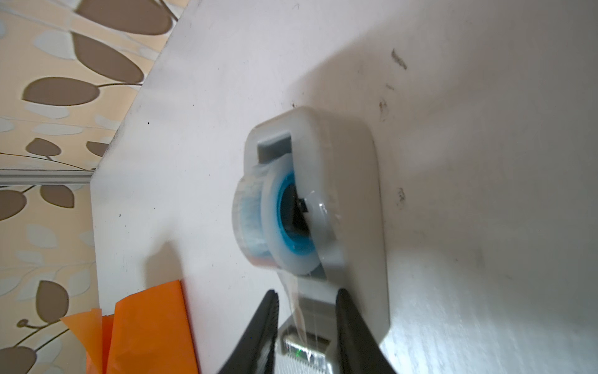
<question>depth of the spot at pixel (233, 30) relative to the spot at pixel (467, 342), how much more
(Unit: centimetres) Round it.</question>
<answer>Estimated 10 cm.</answer>
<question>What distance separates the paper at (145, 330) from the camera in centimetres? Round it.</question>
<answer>I'd say 22 cm.</answer>
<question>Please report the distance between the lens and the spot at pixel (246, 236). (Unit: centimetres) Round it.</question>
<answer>It's 8 cm away.</answer>
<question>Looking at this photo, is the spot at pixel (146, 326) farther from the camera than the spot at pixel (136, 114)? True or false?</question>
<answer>False.</answer>
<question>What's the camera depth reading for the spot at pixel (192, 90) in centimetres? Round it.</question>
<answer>24 cm from the camera.</answer>
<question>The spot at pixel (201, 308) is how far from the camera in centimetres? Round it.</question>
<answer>Close to 24 cm.</answer>
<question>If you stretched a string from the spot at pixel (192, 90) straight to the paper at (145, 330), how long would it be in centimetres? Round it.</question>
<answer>It comes to 25 cm.</answer>
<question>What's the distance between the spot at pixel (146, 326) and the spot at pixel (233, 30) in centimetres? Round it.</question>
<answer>About 30 cm.</answer>
